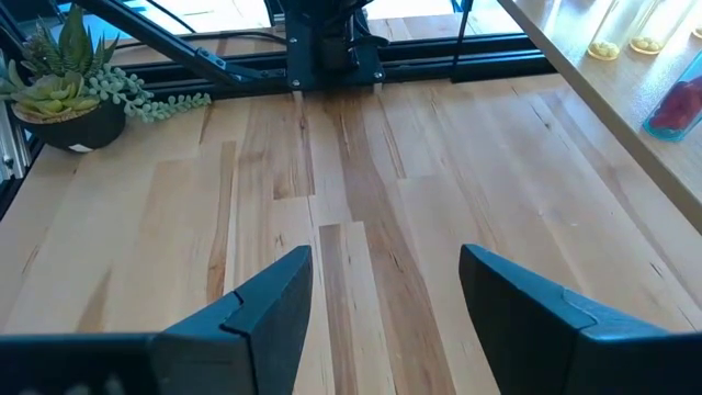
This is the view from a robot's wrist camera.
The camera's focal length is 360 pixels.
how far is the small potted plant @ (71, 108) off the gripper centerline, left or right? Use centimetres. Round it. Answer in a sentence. In the left-right direction, the small potted plant @ (71, 108) is displaced from the claw by 30 centimetres left.
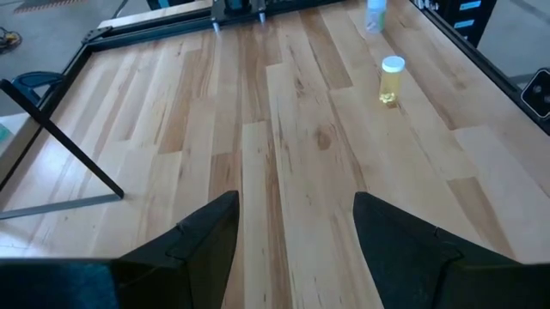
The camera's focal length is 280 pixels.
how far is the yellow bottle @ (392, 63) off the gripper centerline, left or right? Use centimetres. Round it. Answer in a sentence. In the left-right direction, the yellow bottle @ (392, 63) is displaced from the claw by 14 centimetres right.
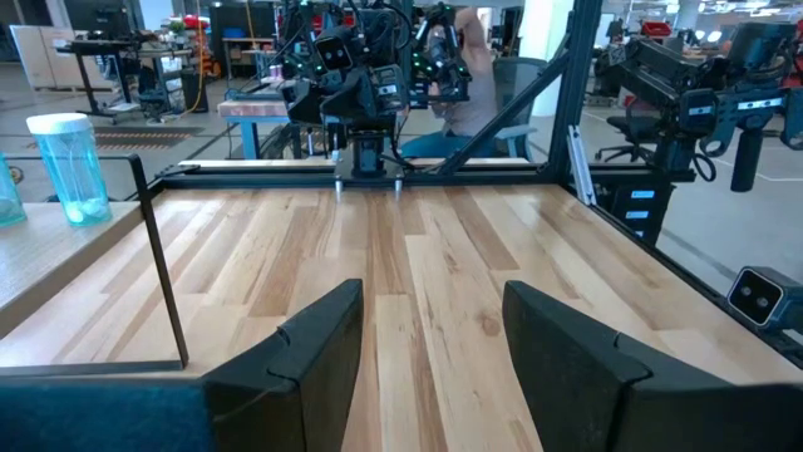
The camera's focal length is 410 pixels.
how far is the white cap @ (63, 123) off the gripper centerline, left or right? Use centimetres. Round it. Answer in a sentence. In the left-right direction, the white cap @ (63, 123) is displaced from the claw by 20 centimetres left.
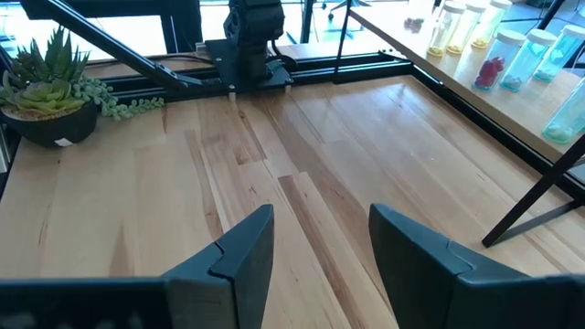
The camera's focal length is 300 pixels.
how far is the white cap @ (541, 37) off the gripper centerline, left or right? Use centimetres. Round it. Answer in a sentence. In the left-right direction, the white cap @ (541, 37) is displaced from the claw by 24 centimetres right.
